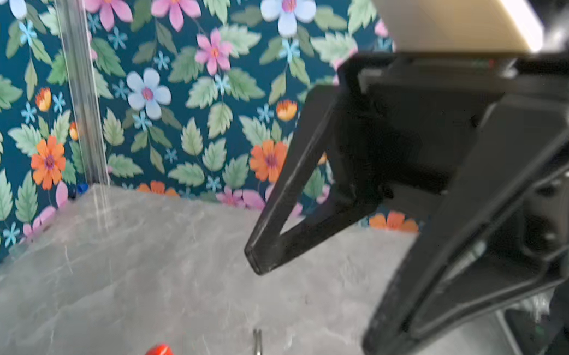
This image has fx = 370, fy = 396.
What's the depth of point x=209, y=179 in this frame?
74.7 cm

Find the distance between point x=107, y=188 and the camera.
70.1 cm

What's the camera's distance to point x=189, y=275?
54.0 cm

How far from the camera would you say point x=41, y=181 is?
60.1 cm

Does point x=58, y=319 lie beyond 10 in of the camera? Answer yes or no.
yes

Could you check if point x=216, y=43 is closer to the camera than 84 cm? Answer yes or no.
yes

